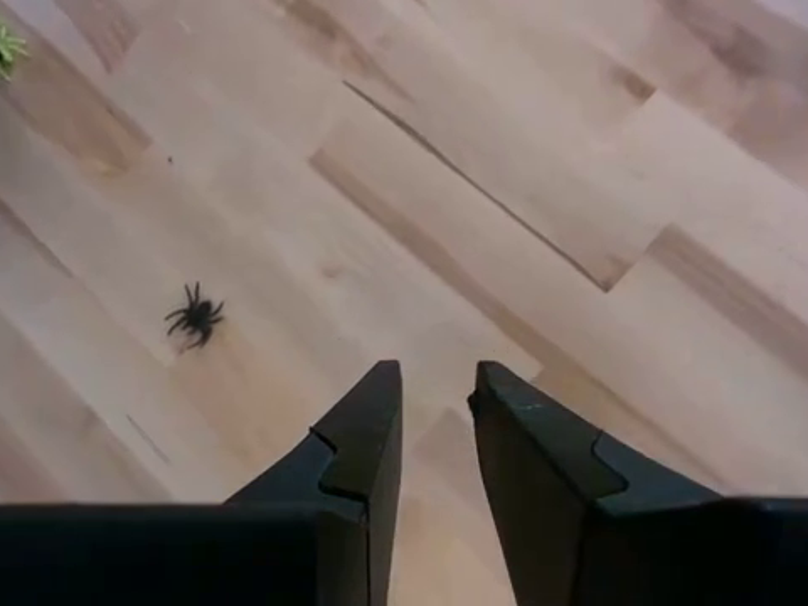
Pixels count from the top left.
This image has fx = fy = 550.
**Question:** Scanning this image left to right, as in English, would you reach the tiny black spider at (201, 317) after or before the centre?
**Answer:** before

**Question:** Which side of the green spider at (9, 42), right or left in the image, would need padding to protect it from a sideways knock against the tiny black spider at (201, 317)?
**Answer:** right

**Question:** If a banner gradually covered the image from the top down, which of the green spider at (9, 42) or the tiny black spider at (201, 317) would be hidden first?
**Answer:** the green spider

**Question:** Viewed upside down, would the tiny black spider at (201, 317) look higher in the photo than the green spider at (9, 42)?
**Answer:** yes

